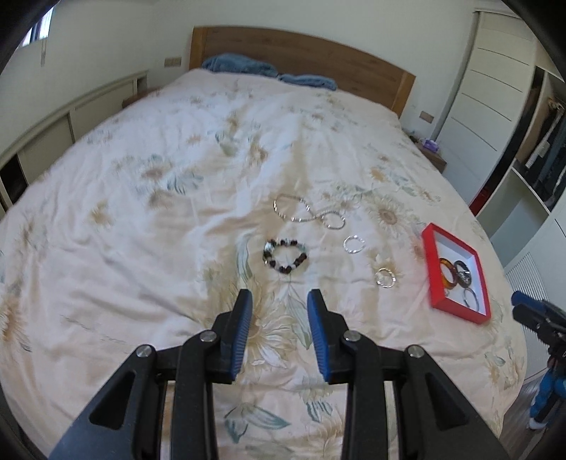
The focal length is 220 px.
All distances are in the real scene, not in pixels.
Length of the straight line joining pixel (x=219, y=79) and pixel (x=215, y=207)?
1.174 metres
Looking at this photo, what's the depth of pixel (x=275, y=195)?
0.400 metres
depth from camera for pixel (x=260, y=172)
0.461 metres
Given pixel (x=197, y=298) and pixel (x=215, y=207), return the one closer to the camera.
pixel (x=197, y=298)
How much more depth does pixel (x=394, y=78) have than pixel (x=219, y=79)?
0.233 metres
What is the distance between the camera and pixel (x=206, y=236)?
0.312 metres
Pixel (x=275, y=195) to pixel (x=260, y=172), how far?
0.095 metres
